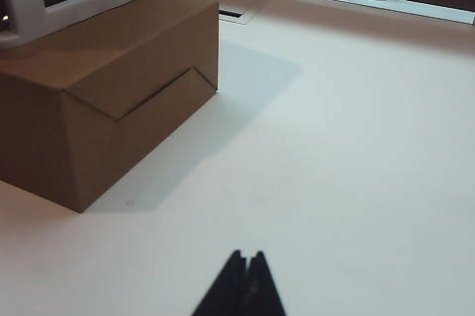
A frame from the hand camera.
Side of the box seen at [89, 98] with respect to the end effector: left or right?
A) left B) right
A
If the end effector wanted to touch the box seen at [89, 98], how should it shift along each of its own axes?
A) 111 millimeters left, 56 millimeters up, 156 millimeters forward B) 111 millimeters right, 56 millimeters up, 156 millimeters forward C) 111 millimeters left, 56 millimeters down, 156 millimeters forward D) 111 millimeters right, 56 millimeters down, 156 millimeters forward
C
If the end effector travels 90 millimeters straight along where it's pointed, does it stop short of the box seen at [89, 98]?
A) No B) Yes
B
